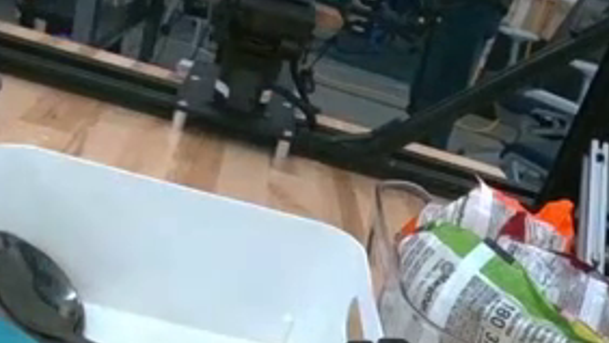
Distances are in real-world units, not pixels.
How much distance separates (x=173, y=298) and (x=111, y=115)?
14.33 inches

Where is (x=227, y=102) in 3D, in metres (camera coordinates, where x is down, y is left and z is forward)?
(-0.070, 0.079, 0.741)

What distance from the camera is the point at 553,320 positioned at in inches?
10.17

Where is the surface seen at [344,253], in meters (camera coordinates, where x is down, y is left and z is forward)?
(0.044, -0.021, 0.368)

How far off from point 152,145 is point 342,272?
0.35m

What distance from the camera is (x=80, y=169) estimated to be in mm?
368

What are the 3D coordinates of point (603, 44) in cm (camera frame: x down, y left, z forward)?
(-13.0, -30.7, 72.7)

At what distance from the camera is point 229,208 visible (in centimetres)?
37.6

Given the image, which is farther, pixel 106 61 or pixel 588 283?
pixel 106 61

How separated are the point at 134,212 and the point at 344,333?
5.11 inches

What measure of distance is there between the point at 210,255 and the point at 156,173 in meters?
0.24

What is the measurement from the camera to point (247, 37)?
2.281 feet

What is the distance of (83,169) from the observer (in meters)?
0.37

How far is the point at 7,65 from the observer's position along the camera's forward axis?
28.88 inches

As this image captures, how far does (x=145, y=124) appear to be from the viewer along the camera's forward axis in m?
0.72

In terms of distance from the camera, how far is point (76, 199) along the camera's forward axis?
373mm

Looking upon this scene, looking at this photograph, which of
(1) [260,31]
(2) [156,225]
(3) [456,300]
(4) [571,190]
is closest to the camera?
(3) [456,300]

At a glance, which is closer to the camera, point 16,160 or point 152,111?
point 16,160

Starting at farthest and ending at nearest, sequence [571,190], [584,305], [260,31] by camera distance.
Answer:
[571,190], [260,31], [584,305]

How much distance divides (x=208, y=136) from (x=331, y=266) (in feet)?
1.28

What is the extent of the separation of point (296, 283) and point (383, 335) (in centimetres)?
9.9

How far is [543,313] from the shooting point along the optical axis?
0.26 metres
